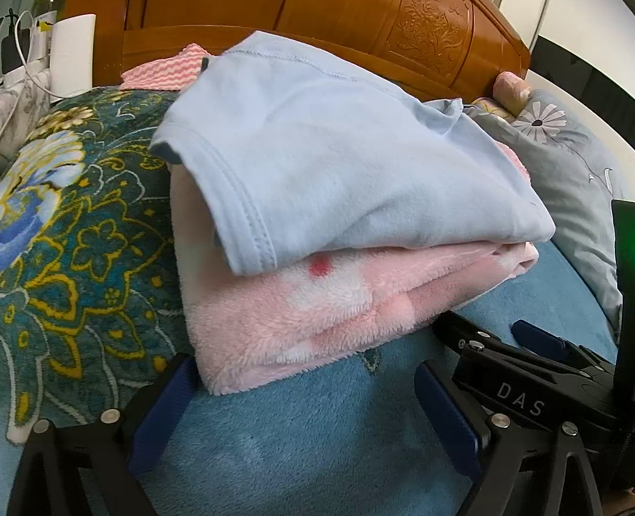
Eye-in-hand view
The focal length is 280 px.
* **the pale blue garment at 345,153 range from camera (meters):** 0.085
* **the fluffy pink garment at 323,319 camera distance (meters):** 0.081
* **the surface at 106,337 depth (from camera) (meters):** 0.089
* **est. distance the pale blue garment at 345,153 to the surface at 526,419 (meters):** 0.113
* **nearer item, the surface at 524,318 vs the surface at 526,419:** surface at 526,419
